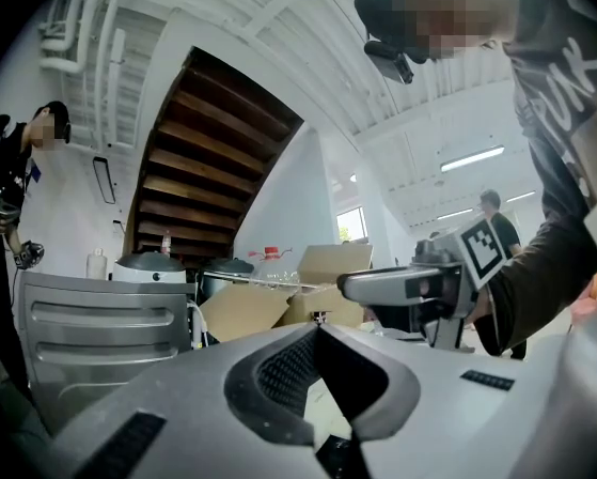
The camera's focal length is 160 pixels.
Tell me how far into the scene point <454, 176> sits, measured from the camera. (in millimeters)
2435 millimeters from the camera.
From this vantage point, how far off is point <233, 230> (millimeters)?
About 2172 millimeters from the camera.
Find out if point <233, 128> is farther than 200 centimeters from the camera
no
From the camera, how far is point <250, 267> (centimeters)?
Maybe 156.4 centimeters.
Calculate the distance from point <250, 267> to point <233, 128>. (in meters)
1.345 meters or so.
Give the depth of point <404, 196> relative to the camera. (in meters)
Maybe 3.294 meters.
